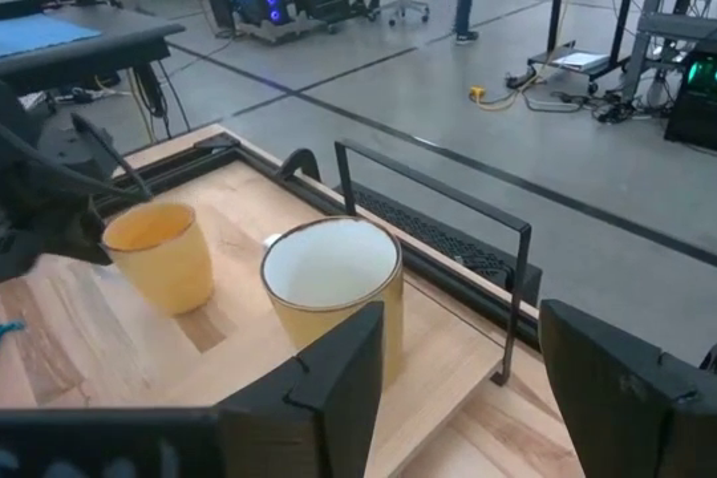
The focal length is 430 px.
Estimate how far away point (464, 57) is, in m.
3.634
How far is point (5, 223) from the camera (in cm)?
34.1
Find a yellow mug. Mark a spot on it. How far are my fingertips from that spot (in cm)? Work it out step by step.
Where the fingertips would meet: at (462, 315), depth ≈ 10.9 cm
Yellow mug: at (156, 244), depth ≈ 40.9 cm
Forward = object depth - fingertip depth = 40.9 - 10.9 = 30.0 cm
Right of the fingertips ≈ -26.4 cm
Down from the fingertips ≈ -1.6 cm
Total distance = sqrt(forward^2 + right^2 + down^2) = sqrt(30.0^2 + (-26.4)^2 + (-1.6)^2) = 40.0 cm
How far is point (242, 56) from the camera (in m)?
4.068
